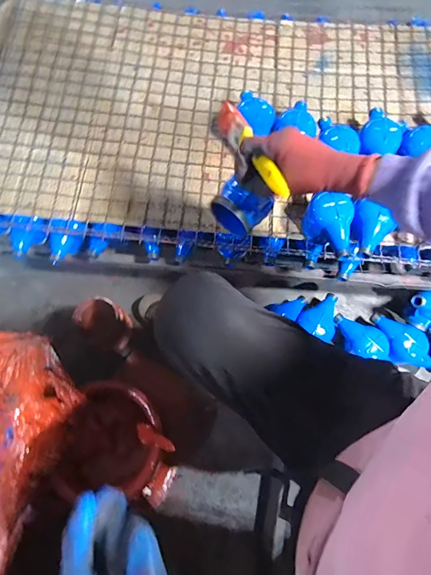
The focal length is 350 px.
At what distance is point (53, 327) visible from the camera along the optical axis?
84.9 centimetres

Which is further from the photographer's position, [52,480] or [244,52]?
[244,52]

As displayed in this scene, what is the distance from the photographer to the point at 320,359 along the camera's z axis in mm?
379

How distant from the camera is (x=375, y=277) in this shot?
0.76 m

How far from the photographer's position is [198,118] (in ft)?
2.56

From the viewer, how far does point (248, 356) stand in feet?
1.19

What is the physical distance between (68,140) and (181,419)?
654 mm

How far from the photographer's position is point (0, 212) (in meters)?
0.69

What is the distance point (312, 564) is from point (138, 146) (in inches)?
29.29

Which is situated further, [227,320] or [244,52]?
[244,52]

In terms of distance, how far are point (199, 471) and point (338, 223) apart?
1.889ft

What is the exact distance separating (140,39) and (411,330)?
3.003 ft

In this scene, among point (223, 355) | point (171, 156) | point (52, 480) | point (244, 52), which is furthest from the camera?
point (244, 52)

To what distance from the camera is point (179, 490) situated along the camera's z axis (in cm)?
72.5

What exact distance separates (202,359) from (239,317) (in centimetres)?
5.8

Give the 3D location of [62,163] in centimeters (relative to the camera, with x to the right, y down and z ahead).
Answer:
(-32.2, -26.0, 72.7)

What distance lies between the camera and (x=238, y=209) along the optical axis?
516mm

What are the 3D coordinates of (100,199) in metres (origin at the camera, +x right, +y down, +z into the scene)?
(-0.230, -0.178, 0.698)

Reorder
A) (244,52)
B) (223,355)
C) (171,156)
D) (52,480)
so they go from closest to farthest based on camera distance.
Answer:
1. (223,355)
2. (52,480)
3. (171,156)
4. (244,52)

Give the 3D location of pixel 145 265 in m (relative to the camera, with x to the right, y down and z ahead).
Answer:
(-0.149, -0.047, 0.741)

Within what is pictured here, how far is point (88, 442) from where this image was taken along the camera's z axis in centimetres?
70.8

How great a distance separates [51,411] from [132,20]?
2.965 ft

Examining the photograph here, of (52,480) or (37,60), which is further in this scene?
(37,60)
